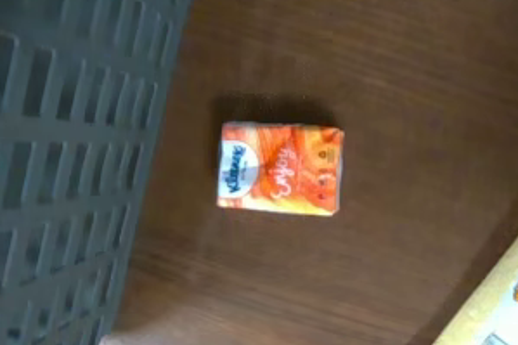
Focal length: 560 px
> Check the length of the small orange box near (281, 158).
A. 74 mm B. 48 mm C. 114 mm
A
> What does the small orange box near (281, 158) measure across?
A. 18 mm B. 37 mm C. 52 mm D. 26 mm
C
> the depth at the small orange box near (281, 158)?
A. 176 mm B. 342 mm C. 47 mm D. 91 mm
B
